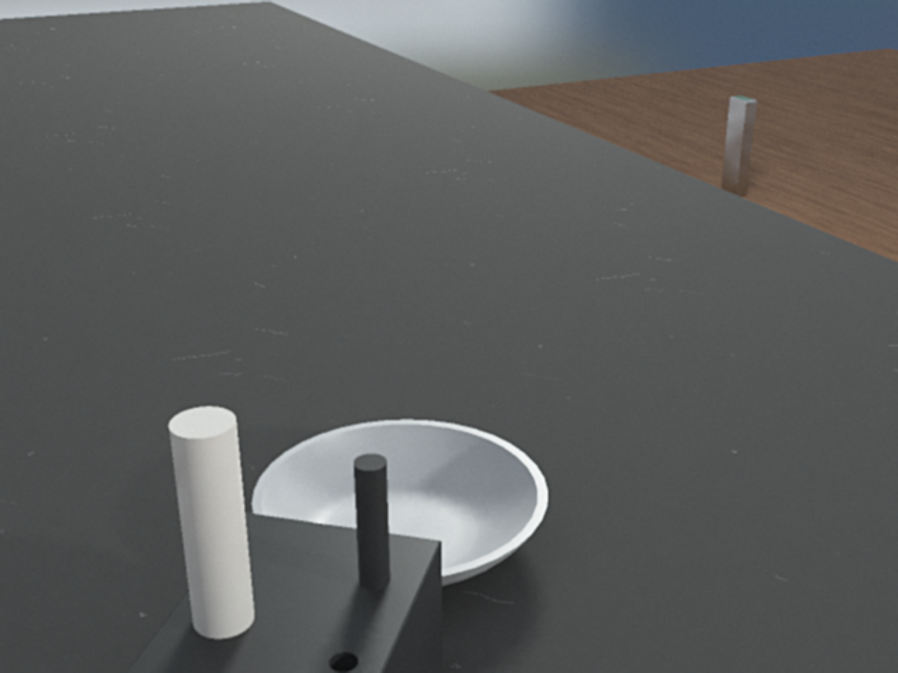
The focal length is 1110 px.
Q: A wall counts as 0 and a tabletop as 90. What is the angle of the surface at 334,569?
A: 90 degrees
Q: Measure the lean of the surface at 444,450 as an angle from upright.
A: 43 degrees
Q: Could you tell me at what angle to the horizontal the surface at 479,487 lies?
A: 34 degrees
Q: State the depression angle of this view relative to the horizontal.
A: 24 degrees
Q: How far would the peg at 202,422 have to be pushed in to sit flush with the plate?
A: 0.06 metres
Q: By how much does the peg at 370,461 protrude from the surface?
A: 0.04 metres
